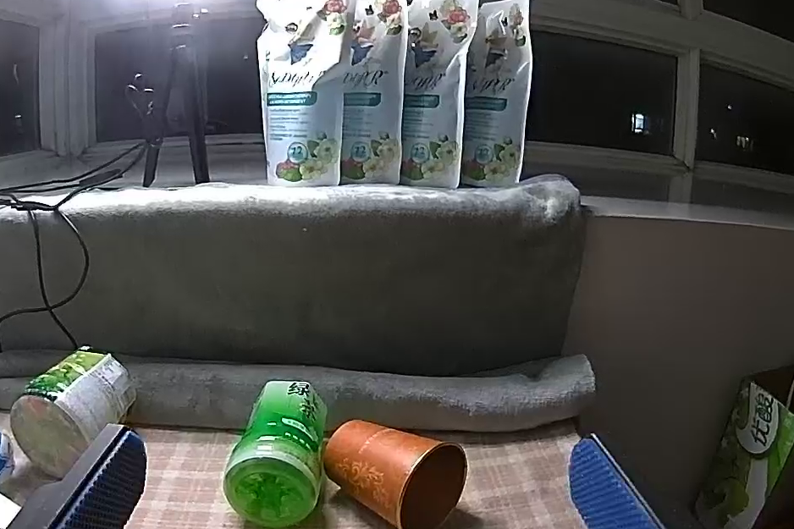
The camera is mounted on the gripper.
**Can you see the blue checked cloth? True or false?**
False

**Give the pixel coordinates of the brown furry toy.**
Not in frame

